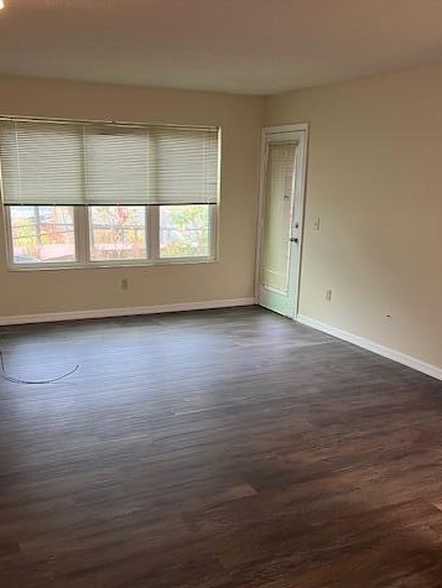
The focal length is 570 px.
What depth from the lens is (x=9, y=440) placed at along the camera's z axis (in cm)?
337

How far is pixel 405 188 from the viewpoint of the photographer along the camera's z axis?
16.2 feet

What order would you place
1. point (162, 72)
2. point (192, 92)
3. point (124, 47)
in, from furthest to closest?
point (192, 92) → point (162, 72) → point (124, 47)

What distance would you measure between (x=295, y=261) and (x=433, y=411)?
9.01 ft

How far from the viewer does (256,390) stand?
4297mm

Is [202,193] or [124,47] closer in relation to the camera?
[124,47]

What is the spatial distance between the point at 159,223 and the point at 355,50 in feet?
10.1

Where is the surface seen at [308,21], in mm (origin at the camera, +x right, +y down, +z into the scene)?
(486, -1513, 3318)

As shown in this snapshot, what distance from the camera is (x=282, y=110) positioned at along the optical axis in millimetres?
6450

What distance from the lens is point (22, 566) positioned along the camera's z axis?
89.4 inches

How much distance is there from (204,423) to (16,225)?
3.37 meters

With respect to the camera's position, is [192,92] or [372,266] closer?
[372,266]

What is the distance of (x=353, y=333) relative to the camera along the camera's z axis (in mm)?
5619

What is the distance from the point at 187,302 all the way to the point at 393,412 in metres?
3.35

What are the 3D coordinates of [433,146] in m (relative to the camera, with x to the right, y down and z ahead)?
(1.68, -1.15, 4.67)

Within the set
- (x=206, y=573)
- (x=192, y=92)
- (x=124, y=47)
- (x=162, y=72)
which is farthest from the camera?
(x=192, y=92)

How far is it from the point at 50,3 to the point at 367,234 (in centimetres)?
340

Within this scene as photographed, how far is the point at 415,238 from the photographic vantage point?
488 centimetres

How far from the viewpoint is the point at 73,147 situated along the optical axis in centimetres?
596

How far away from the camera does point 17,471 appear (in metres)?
3.02

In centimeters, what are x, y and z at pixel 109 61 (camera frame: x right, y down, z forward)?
(-88, -181, 454)

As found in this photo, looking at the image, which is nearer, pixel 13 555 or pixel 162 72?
pixel 13 555

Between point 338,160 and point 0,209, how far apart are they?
11.1 ft
